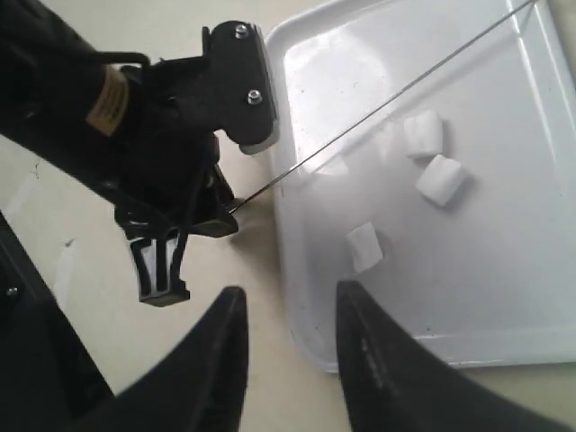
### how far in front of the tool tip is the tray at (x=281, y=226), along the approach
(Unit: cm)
Approx. 18.9 cm

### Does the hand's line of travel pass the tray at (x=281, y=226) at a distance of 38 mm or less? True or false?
False

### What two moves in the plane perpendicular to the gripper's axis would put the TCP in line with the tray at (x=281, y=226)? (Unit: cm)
Left by 0.3 cm / down by 5.7 cm

